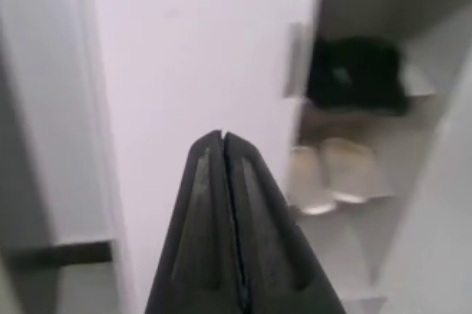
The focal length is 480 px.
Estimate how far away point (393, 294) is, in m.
0.835
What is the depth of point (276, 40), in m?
0.494
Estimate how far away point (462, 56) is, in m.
0.573
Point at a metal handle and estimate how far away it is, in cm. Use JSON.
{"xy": [299, 32], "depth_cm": 49.0}
